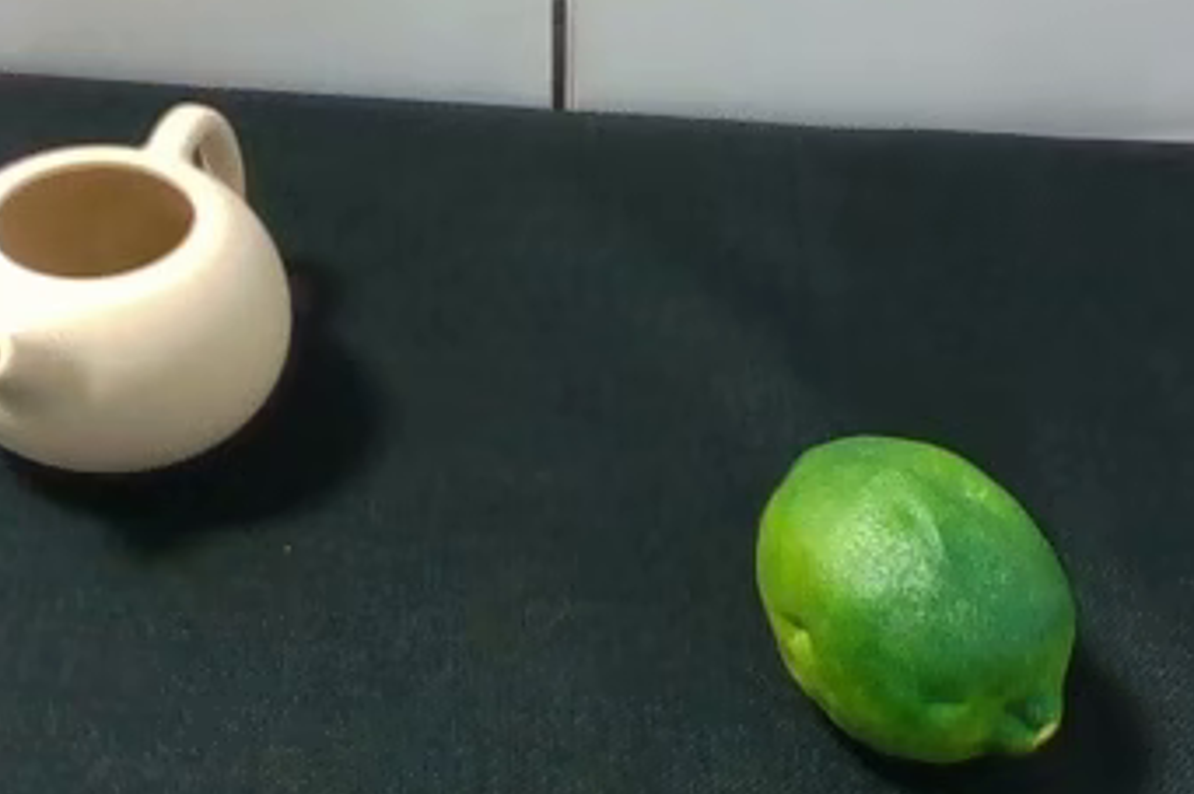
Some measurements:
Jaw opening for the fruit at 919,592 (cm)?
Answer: Looks like 6.9 cm.
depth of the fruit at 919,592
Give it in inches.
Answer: 17.6 in.
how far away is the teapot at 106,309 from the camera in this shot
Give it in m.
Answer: Roughly 0.483 m.
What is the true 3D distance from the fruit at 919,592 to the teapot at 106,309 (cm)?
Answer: 19.4 cm
